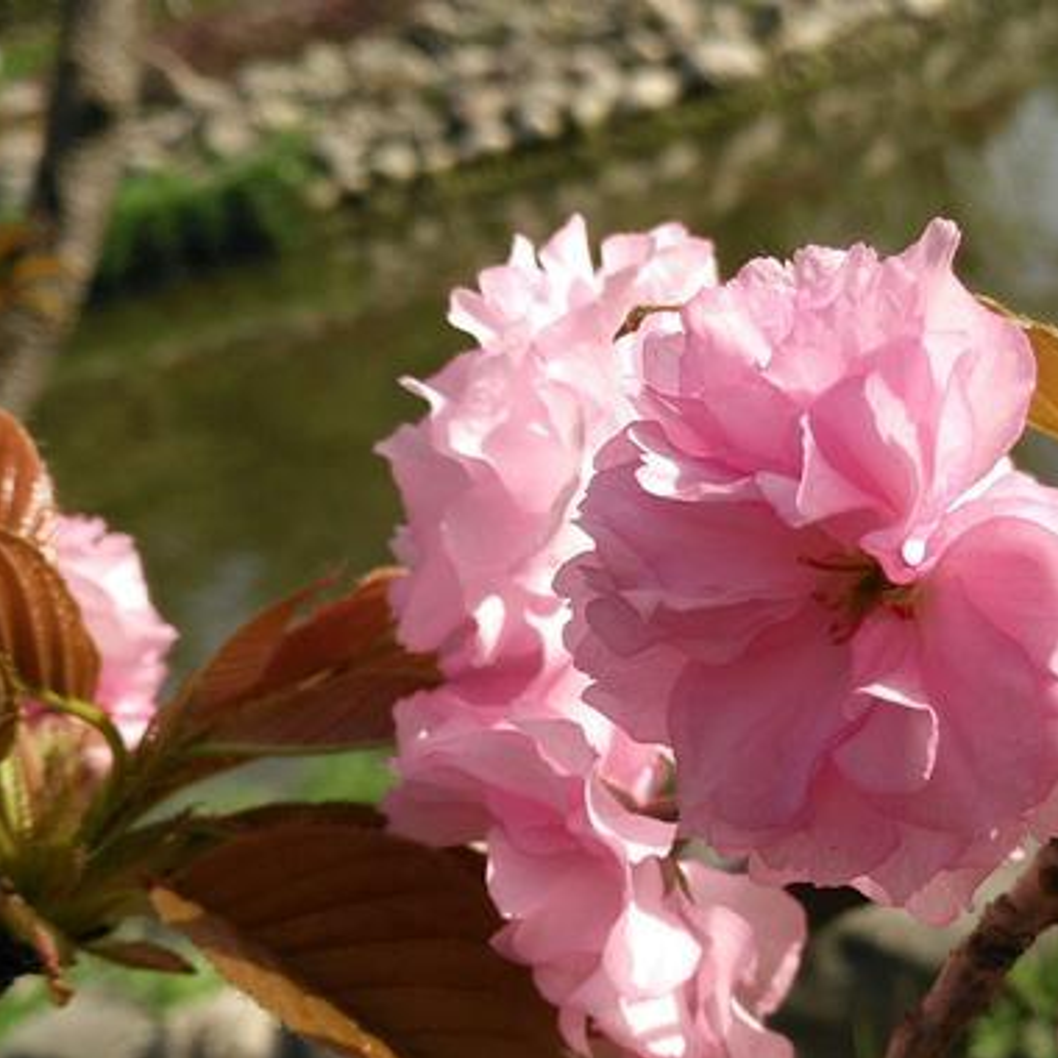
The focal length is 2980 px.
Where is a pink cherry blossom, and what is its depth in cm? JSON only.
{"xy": [858, 583], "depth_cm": 23.3}
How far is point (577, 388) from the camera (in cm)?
27.0
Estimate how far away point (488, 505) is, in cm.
27.5
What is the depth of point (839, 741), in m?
0.229
